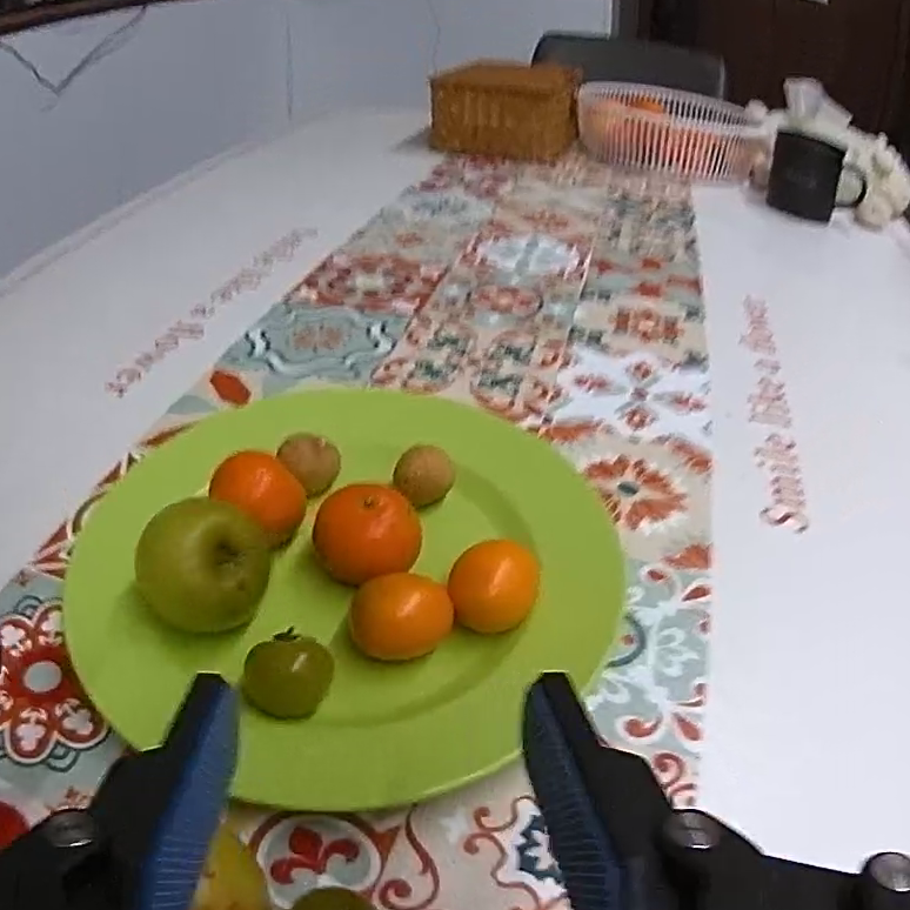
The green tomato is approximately 2.9 cm in width.
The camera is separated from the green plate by 28.5 cm.
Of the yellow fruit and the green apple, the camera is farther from the green apple.
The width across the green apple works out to 4.7 cm.
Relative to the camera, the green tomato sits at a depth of 22.6 cm.
